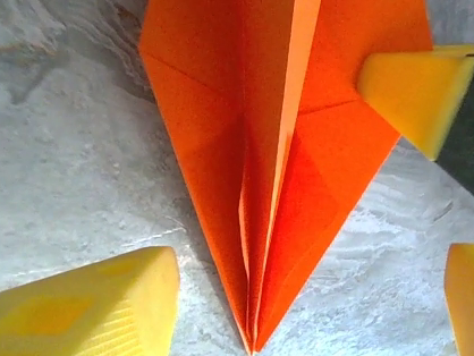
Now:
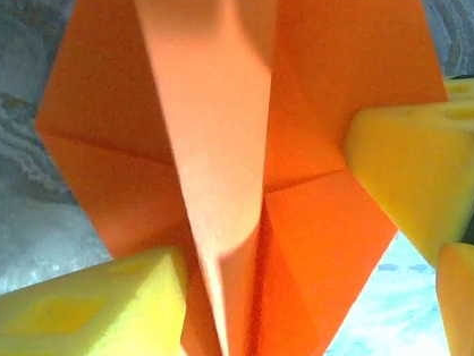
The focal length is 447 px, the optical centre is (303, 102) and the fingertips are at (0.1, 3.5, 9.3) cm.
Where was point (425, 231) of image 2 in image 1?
[420, 133]
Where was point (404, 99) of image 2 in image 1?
[402, 47]
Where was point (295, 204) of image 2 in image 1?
[319, 124]
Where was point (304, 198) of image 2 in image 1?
[325, 120]
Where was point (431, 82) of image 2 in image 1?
[422, 36]
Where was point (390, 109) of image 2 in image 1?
[393, 53]
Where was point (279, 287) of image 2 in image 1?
[304, 181]
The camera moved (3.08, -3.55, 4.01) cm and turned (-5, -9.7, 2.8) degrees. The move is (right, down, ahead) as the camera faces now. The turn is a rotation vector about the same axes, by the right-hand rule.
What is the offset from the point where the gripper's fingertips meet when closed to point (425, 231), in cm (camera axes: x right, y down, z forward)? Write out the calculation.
Match in image 1: (420, 133)
Lens distortion: small
With the camera's turn undone = (420, 133) rotated by (5, 9.7, -2.8) degrees = (506, 87)
Parallax in y = 87 - 231 = -144 px
Pixels from centre = 87 - 102 = -15 px
Depth = (focal length · move down - pixels from centre · move ahead) / parallax = (447 · (-3.55) - (-15) · 4.01) / (-144) = (-1586.85 - (-60.15)) / (-144) = -1526.7 / (-144) = 10.6 cm
Right of the camera = (x - centre x) · depth / focal length = (425 - 303) · 10.6 / 447 = 2.9 cm
Down from the camera = (y - centre y) · depth / focal length = (231 - 102) · 10.6 / 447 = 3.1 cm
From the fingertips = (right, down, depth) - fingertips = (2.9, 3.1, 10.6) - (0.1, 3.5, 9.3) = (2.8, -0.4, 1.3) cm
Between the fingers? maybe
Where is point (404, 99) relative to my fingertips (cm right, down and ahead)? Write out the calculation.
Match in image 1: (402, 47)
Lens distortion: small
With the camera's turn undone = (402, 47) rotated by (5, 9.7, -2.8) degrees = (484, -4)
Parallax in y = -4 - 99 = -103 px
Pixels from centre = -4 - 102 = -106 px
Depth = (focal length · move down - pixels from centre · move ahead) / parallax = (447 · (-3.55) - (-106) · 4.01) / (-103) = (-1586.85 - (-425.06)) / (-103) = -1161.79 / (-103) = 11.3 cm
Right of the camera = (x - centre x) · depth / focal length = (404 - 303) · 11.3 / 447 = 2.6 cm
Down from the camera = (y - centre y) · depth / focal length = (99 - 102) · 11.3 / 447 = -0.1 cm
From the fingertips = (right, down, depth) - fingertips = (2.6, -0.1, 11.3) - (0.1, 3.5, 9.3) = (2.5, -3.6, 2.0) cm
Between the fingers? no
